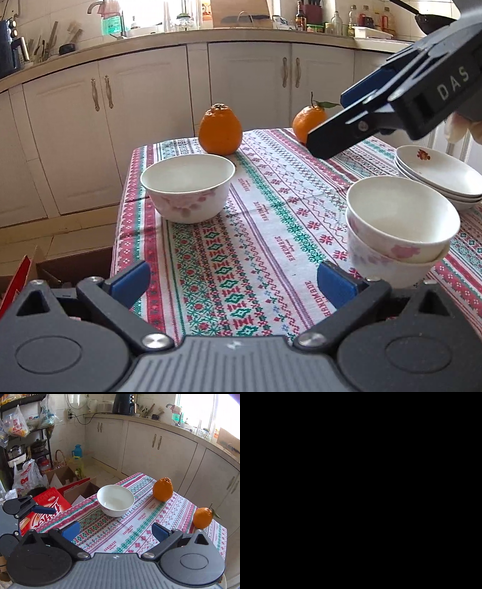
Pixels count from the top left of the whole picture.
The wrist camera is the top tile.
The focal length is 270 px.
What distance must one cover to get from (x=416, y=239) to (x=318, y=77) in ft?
3.69

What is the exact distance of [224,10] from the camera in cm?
125.0

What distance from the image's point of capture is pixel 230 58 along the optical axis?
101.6cm

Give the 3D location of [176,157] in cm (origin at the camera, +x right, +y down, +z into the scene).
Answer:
(-8.6, -5.1, 34.5)

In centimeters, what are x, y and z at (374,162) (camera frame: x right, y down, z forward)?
(25.5, -6.5, 46.0)

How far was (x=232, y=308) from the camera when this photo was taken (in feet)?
0.67

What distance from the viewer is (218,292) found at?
0.22m

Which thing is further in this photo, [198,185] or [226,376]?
[198,185]

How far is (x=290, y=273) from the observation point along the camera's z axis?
23.8 cm

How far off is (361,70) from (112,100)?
46.35 inches

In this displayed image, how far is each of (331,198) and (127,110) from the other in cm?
95.2

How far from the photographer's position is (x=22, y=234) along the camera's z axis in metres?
1.06

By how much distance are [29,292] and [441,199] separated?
306mm

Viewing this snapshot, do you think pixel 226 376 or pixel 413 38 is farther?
pixel 413 38

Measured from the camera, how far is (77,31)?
3.514 ft

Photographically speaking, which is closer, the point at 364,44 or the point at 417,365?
the point at 417,365

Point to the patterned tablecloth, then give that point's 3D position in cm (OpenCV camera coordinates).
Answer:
(258,242), at (1.9, 5.0, 27.9)

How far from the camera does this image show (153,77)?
3.166 ft
